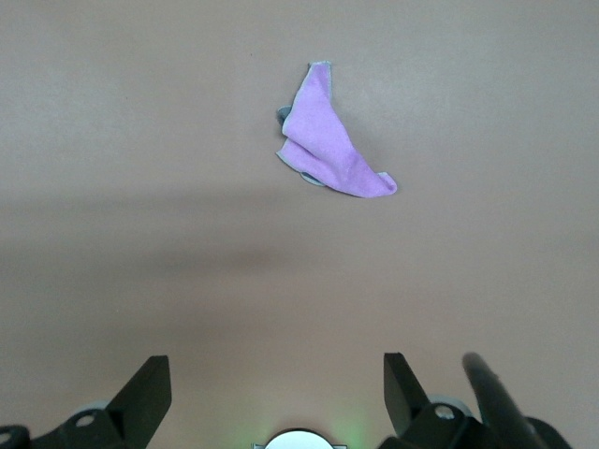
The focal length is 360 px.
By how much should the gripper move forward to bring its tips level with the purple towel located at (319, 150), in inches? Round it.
15 in
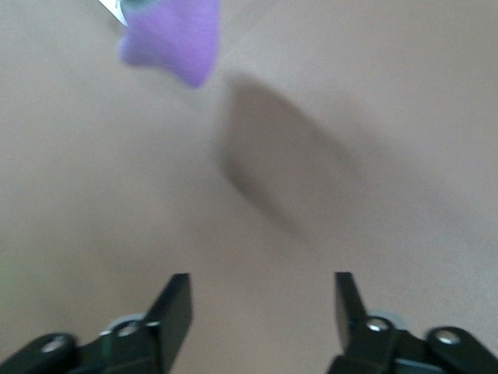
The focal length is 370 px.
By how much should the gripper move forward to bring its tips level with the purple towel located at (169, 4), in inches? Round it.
7 in
